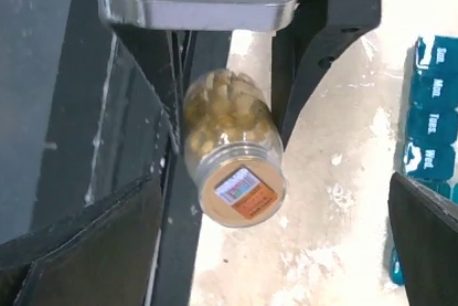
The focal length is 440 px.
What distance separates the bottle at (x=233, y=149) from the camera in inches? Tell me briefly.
7.7 in from the camera.
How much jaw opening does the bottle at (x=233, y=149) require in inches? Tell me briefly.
1.9 in or so.
